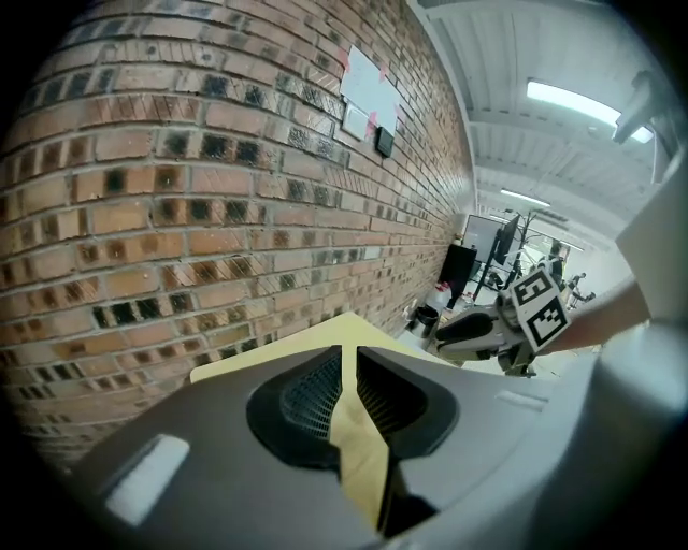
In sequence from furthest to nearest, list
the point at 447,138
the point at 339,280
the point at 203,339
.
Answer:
the point at 447,138 → the point at 339,280 → the point at 203,339

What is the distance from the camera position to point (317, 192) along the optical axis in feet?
1.311

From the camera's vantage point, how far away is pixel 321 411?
0.080 meters

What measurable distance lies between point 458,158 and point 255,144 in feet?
6.300

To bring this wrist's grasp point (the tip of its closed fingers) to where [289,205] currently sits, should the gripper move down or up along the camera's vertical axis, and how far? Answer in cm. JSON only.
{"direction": "up", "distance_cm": 20.5}

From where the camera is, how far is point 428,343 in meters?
1.540

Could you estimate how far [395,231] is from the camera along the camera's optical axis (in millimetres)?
771

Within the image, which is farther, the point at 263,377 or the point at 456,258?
the point at 456,258

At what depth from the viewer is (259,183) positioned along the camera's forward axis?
0.956 ft

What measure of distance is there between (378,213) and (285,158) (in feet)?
1.362

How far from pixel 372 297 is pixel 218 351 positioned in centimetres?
69.4

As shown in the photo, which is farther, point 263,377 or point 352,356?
point 352,356

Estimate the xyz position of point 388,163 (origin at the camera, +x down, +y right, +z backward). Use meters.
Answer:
(-0.411, 0.167, -0.555)

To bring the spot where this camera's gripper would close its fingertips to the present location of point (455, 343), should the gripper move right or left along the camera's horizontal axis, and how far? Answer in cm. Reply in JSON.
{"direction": "right", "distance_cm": 15.5}

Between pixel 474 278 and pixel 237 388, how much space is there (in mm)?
3838

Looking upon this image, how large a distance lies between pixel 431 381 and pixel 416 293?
1.642 metres

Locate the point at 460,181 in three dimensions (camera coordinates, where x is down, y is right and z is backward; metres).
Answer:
(-1.069, 1.388, -1.575)

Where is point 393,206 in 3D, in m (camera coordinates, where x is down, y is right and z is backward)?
(-0.282, 0.218, -0.687)

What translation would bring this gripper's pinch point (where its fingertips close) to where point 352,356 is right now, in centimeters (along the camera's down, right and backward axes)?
(21.6, 1.3, -35.8)

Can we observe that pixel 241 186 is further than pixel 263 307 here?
No

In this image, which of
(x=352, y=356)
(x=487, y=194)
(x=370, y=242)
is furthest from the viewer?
(x=487, y=194)

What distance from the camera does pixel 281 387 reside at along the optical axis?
61 millimetres

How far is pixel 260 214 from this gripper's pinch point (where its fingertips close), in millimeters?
332

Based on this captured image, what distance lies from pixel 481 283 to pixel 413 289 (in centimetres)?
178.3

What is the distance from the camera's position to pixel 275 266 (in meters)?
0.392

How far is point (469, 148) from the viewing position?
1619 mm

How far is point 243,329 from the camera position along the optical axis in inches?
14.82
